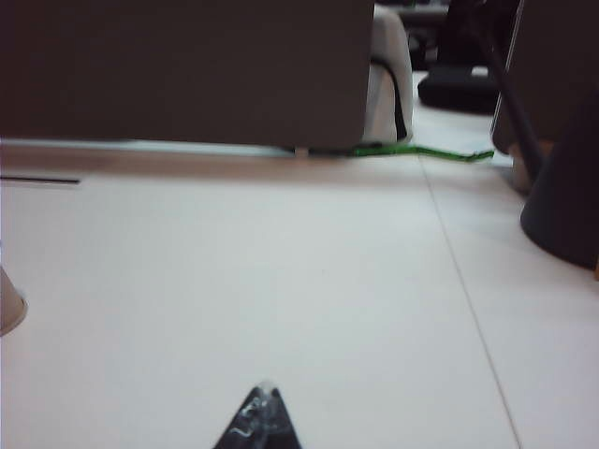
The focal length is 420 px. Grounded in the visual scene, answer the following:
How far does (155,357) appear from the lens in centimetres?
35.2

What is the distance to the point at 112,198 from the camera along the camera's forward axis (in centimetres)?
59.2

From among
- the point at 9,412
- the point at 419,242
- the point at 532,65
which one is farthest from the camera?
the point at 532,65

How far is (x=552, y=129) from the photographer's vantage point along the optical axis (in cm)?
64.2

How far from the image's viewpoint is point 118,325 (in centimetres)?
38.3

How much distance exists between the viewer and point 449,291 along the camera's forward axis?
426 mm

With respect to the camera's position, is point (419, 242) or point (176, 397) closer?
point (176, 397)

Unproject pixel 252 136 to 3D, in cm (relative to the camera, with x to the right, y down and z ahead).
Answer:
(-8.6, -14.3, 69.6)

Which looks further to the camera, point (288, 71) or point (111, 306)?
point (288, 71)

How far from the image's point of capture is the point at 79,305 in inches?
15.97

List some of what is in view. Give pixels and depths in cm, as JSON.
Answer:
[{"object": "cup", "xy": [7, 303], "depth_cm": 37.9}]

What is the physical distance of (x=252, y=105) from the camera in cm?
66.7

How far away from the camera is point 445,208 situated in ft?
1.878

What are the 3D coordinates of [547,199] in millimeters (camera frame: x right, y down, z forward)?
(274, -27, 485)

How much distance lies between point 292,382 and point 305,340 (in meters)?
0.044

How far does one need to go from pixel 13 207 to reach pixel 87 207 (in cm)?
9.8

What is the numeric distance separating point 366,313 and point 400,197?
0.247 metres

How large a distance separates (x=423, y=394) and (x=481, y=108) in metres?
0.790
